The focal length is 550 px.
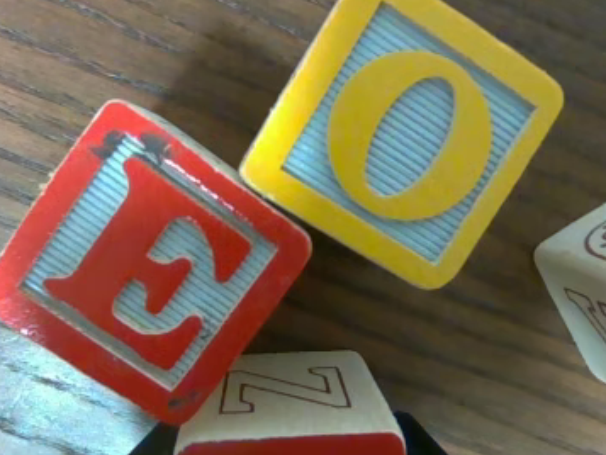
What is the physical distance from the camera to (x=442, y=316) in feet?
0.33

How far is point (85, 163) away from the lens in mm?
63

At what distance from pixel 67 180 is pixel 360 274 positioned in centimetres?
5.4

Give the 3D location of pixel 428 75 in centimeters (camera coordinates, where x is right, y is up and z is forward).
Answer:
(1.4, 1.8, 6.5)

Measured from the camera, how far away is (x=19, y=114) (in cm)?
9.0

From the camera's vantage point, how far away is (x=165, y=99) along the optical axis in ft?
0.30

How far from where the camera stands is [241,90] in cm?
9.3

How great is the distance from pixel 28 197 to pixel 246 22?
0.154 feet

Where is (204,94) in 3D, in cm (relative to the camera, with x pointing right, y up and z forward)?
(-1.7, 2.2, 9.2)

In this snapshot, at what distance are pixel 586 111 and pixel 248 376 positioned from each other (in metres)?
0.07

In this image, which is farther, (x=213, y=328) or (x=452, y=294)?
(x=452, y=294)

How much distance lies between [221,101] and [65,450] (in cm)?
6.9

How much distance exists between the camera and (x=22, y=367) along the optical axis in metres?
0.10

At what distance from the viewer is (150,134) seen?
63mm

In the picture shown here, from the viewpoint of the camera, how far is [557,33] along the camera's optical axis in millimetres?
97

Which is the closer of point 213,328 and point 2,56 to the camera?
point 213,328

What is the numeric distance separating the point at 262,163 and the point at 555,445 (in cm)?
8.5

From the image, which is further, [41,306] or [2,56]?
[2,56]

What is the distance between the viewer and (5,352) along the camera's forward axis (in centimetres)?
9.4

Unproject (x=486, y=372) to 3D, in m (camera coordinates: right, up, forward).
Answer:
(0.034, -0.027, 0.104)
